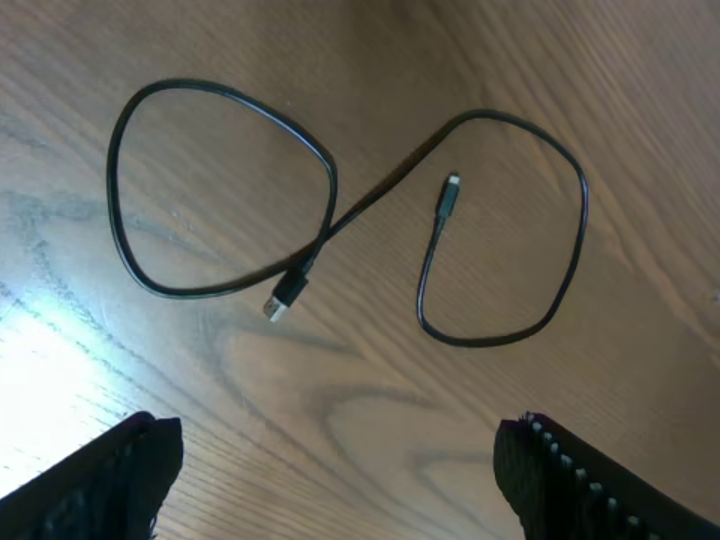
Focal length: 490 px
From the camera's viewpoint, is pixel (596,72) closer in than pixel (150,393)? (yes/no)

No.

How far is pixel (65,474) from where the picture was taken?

~0.067 meters.

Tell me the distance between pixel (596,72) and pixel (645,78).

~0.049 meters.

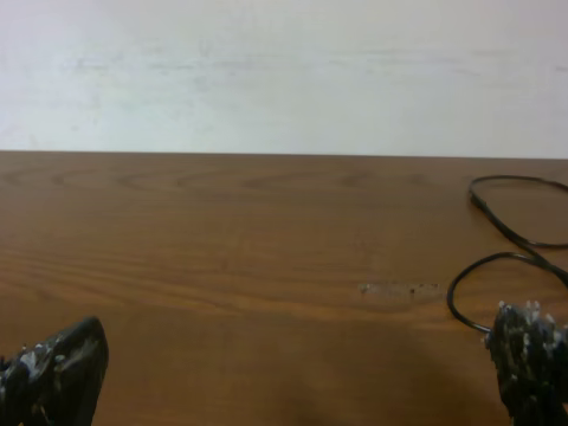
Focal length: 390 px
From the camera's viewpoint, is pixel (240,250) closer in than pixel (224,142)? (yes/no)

Yes.

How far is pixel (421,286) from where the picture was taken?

~0.351 meters.

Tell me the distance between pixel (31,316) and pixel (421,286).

~0.353 meters.

